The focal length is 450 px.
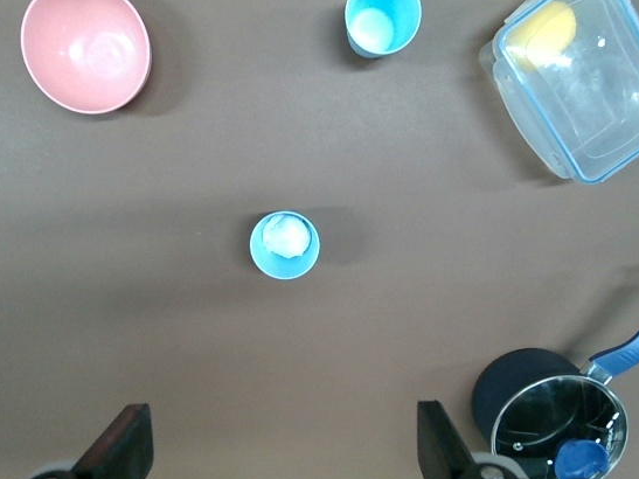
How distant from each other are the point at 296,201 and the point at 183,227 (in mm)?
145

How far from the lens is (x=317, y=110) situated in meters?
0.542

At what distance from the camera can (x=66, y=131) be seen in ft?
1.767

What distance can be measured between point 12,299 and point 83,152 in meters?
0.220

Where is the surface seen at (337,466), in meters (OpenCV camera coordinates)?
(0.025, 0.328, 0.645)

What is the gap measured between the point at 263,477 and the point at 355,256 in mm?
352

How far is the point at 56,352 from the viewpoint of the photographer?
23.49 inches

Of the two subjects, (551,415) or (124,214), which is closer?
(124,214)

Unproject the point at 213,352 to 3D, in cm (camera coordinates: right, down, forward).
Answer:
(-14.3, 15.1, 60.3)

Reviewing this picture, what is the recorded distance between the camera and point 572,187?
0.570 metres

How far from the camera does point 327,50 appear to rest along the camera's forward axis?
1.733 feet

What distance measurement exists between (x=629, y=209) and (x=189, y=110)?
1.852 ft

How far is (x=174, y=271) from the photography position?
0.579 m

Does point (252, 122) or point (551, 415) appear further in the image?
point (551, 415)

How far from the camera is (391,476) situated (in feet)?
2.138

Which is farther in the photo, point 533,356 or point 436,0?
point 533,356

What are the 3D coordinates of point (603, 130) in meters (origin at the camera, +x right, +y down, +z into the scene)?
(0.314, -0.121, 0.500)

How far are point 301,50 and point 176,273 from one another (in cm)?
31.5

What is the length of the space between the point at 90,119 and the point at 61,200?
0.352 ft

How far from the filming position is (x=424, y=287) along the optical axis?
0.593 meters

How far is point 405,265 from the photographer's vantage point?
58.6 cm
